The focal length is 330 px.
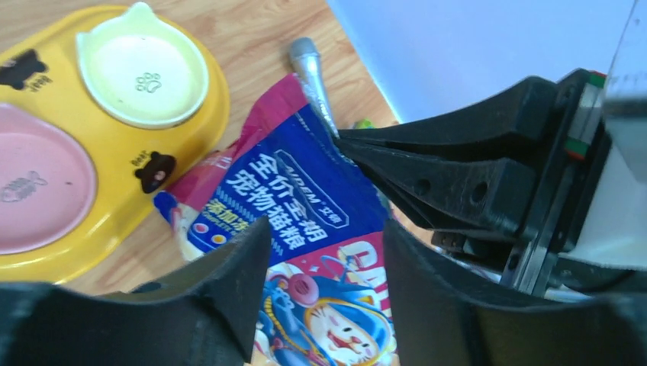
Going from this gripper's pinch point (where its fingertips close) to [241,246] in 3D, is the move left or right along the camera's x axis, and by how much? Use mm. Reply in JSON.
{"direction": "left", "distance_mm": 27}

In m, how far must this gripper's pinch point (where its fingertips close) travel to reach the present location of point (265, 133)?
0.090

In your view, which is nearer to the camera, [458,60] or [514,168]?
[514,168]

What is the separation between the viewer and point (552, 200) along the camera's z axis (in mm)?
104

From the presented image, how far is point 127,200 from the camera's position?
354 millimetres

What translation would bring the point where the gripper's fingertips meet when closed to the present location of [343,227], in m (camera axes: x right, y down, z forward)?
(0.011, 0.011, 0.076)

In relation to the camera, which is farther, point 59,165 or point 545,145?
point 59,165

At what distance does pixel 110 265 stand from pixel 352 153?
33.8cm

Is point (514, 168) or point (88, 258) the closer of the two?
point (514, 168)

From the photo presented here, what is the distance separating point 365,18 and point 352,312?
23.22 inches

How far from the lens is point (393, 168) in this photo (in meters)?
0.157

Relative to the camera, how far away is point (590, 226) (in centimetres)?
9.9

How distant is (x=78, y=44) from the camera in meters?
0.316

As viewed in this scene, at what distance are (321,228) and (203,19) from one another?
1.305ft

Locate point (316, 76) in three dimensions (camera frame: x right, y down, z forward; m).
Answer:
(-0.021, -0.174, 0.524)

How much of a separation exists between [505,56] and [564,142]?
0.534 m

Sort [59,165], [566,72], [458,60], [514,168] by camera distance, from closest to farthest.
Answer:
[514,168]
[59,165]
[566,72]
[458,60]

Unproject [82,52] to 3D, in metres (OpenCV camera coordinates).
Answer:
(-0.246, -0.134, 0.325)

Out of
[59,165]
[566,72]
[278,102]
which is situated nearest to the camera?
[278,102]

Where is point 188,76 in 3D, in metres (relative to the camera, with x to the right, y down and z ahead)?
(-0.178, -0.138, 0.411)

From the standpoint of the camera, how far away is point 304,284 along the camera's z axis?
0.272 m

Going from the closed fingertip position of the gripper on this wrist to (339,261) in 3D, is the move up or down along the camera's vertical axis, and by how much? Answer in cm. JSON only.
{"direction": "down", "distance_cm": 3.9}

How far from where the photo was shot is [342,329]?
280 millimetres

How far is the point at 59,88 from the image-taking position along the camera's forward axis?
32.9cm

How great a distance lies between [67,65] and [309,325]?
35.7 cm

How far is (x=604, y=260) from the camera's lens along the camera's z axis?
9.7cm

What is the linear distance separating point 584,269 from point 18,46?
51.0 centimetres
